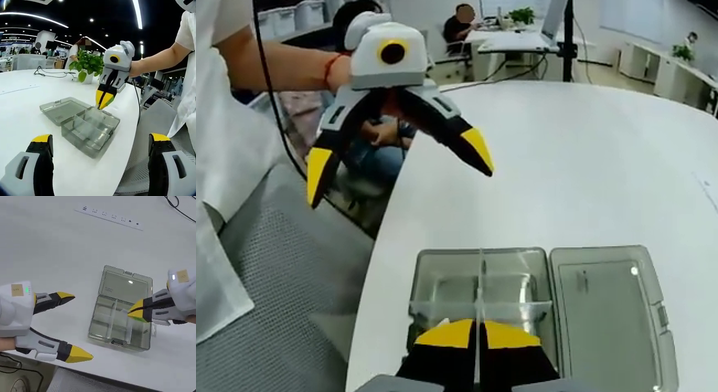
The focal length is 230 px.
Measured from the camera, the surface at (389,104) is 25.3 cm away.
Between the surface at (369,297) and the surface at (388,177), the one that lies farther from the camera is the surface at (388,177).
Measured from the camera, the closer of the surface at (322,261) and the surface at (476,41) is the surface at (322,261).
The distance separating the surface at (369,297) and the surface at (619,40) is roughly 547.2 cm.
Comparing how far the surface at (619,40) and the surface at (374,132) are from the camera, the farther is the surface at (619,40).
